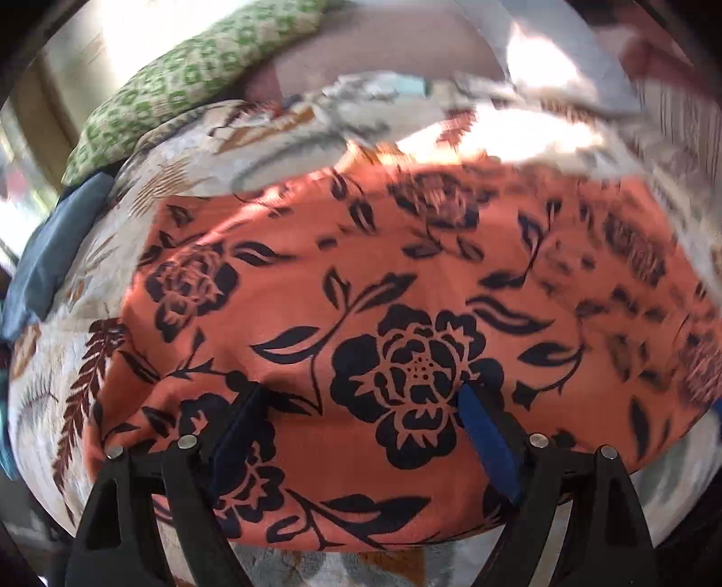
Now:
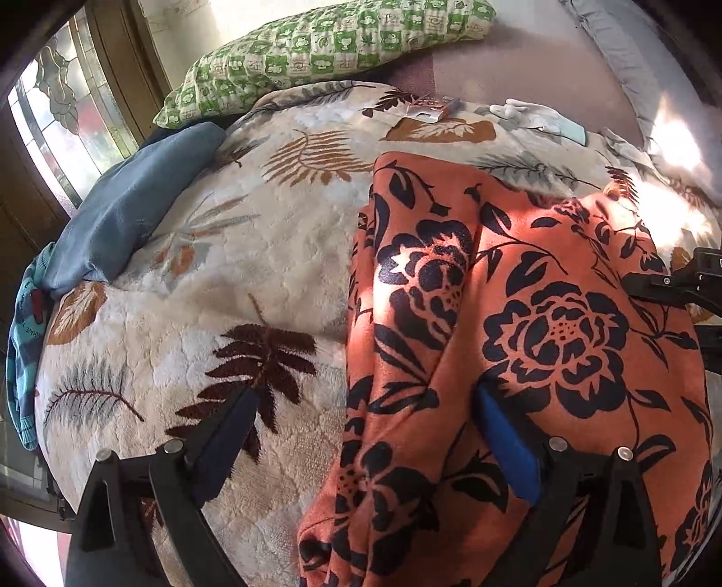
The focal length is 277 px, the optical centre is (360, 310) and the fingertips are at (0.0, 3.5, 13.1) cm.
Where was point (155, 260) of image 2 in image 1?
[66, 296]
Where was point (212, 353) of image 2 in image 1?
[85, 345]
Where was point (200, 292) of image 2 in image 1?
[80, 309]
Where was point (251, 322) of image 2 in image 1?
[98, 319]
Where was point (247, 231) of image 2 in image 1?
[111, 260]
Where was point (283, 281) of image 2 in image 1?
[121, 288]
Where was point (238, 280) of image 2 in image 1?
[100, 296]
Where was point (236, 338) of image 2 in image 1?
[94, 332]
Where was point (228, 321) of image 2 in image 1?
[89, 322]
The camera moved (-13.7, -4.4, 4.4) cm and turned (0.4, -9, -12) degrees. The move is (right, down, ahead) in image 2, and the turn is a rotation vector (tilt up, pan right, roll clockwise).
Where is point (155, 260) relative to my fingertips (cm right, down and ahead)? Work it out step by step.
Same point in image 1: (66, 296)
Lens distortion: too large to triangulate
Estimated depth ≈ 22.2 cm
Right of the camera ≈ -20.9 cm
Down from the camera ≈ -5.1 cm
From the fingertips = (right, down, depth) - fingertips = (-20.9, -5.1, 22.2) - (0.0, 3.5, 13.1) = (-20.9, -8.6, 9.1) cm
Is that point where the fingertips would close? no
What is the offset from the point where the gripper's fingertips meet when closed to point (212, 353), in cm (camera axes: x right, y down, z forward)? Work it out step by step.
Same point in image 1: (85, 345)
Lens distortion: too large to triangulate
Estimated depth ≈ 15.2 cm
Right of the camera ≈ -9.1 cm
Down from the camera ≈ 2.6 cm
From the fingertips = (right, down, depth) - fingertips = (-9.1, 2.6, 15.2) - (0.0, 3.5, 13.1) = (-9.1, -0.9, 2.1) cm
Is that point where the fingertips would close? no
